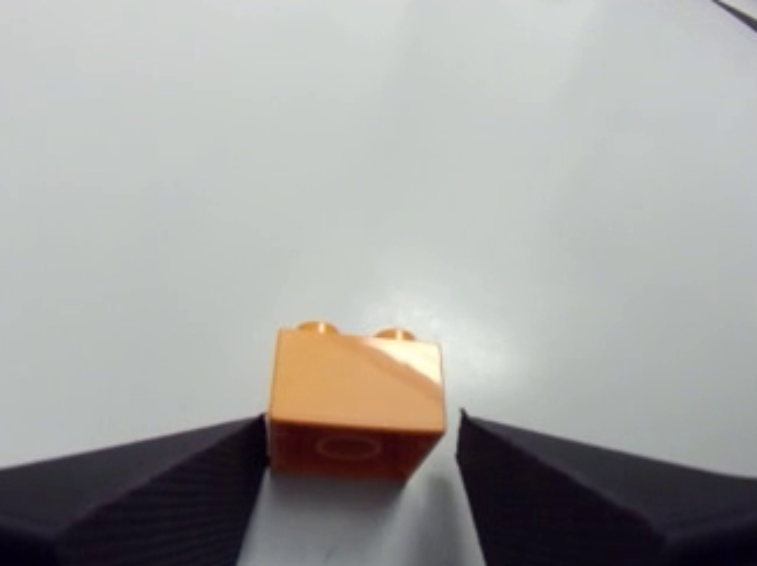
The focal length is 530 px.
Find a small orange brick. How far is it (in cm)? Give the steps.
Position in the image: (359, 385)
Opposite edges: (270, 393), (444, 408)
Size in pixels = sqrt((444 - 270)^2 + (408 - 393)^2) = 175 px
Actual size: about 3.9 cm
Depth = focal length * actual size / size in pixels = 530 * 3.9 / 175 = 11.8 cm
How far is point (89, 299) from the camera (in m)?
0.129
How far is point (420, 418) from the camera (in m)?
0.114
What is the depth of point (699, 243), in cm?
18.6
